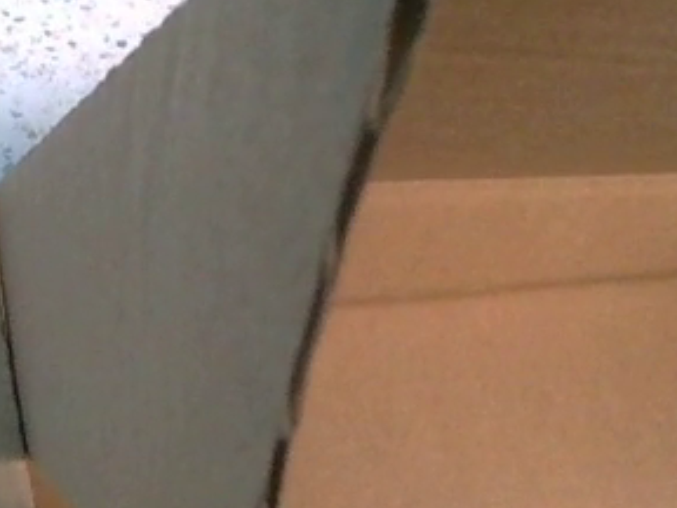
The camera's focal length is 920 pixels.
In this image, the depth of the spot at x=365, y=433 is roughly 20 centimetres.
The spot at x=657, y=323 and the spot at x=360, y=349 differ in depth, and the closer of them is the spot at x=360, y=349.
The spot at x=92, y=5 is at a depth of 30 centimetres.
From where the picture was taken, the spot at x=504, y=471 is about 21 centimetres away.
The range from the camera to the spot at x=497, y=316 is 23 centimetres.
